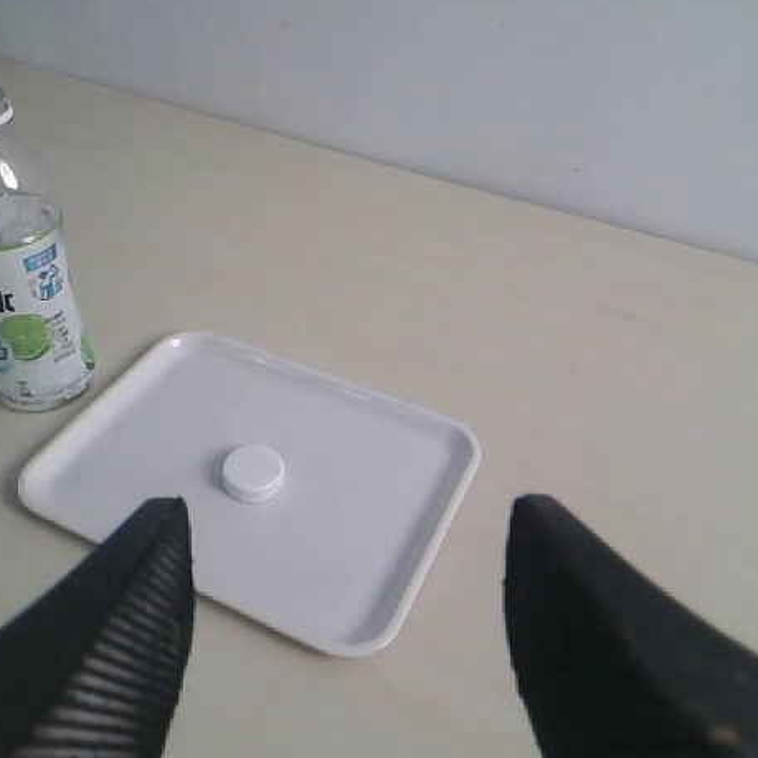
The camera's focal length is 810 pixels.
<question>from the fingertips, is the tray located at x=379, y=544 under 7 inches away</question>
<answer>No.</answer>
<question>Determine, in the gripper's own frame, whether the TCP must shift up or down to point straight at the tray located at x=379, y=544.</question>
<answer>It's down in the gripper's frame.</answer>
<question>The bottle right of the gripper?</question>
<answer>No.</answer>
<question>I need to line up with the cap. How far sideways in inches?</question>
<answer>That's 2.1 inches left.</answer>
